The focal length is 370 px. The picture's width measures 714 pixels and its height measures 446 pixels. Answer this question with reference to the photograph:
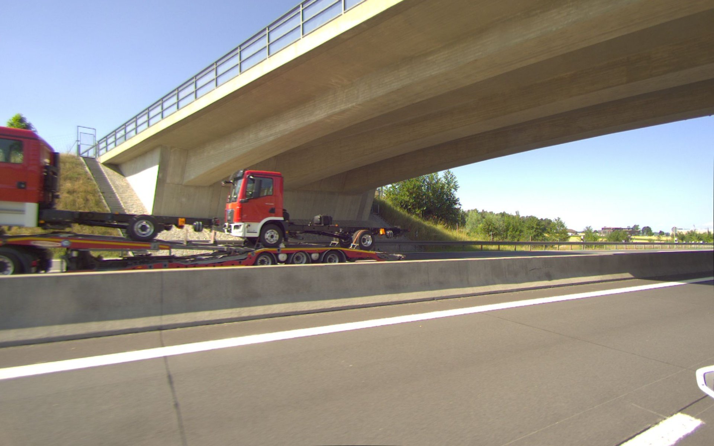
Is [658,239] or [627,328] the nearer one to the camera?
[627,328]

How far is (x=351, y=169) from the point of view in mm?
28380

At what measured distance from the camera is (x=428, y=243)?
30152mm

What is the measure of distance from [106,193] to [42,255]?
6.88 ft

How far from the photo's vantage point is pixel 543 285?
9366 millimetres

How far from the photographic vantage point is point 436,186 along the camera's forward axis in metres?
37.4

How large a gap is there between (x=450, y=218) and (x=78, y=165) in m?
33.5

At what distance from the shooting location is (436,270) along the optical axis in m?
7.90

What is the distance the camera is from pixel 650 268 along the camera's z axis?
12768 mm

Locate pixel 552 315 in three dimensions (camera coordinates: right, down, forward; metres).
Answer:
(3.28, 1.47, 6.22)

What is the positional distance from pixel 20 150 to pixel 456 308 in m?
11.0

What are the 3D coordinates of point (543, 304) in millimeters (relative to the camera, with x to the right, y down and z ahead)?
(3575, 1476, 7122)

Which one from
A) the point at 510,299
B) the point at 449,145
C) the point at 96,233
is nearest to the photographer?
the point at 510,299

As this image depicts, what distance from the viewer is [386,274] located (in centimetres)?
726

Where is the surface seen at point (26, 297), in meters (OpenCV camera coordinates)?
(-4.08, 0.85, 4.48)

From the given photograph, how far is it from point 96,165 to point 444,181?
3325 cm

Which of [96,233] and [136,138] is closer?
[96,233]

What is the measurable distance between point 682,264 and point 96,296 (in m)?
18.5

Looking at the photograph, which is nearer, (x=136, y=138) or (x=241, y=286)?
(x=241, y=286)

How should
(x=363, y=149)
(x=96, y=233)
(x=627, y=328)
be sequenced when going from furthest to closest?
1. (x=363, y=149)
2. (x=96, y=233)
3. (x=627, y=328)

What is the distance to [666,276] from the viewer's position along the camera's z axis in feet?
39.1

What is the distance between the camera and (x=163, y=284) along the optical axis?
17.2ft

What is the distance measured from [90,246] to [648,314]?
13.0 metres
